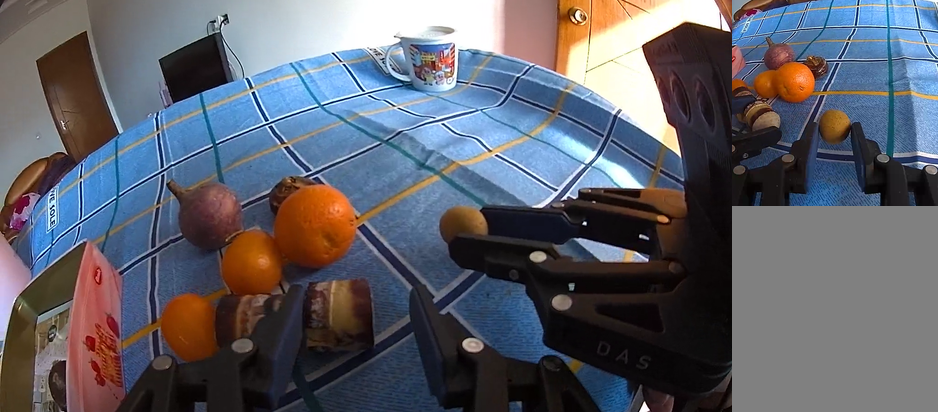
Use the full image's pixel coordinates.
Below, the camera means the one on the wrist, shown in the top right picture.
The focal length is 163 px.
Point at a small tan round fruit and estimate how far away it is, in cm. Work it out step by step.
Location: (835, 126)
Edges: (831, 144), (837, 109)
Size in pixels = √((837 − 831)² + (144 − 109)²) = 36 px
Physical size ≈ 2.7 cm
Depth = focal length × physical size / size in pixels = 163 × 2.7 / 36 = 12.2 cm
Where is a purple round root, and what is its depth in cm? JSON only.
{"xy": [779, 56], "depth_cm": 22.6}
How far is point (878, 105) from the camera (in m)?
0.16
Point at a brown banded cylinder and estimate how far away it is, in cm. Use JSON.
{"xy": [761, 113], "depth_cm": 13.5}
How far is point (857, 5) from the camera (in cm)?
39.6
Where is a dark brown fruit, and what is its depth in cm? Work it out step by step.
Location: (817, 65)
Edges: (808, 55), (824, 74)
Size in pixels = √((824 − 808)² + (74 − 55)²) = 25 px
Physical size ≈ 3.4 cm
Depth = focal length × physical size / size in pixels = 163 × 3.4 / 25 = 22.2 cm
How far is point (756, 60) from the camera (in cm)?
30.7
